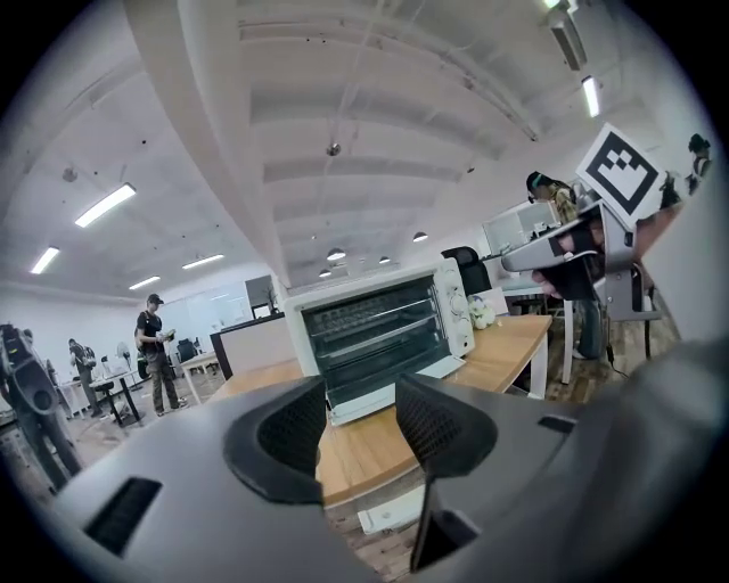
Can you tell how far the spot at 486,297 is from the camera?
3.3 feet.

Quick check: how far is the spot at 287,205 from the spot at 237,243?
6.4 feet.

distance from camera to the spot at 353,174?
11.3 feet.

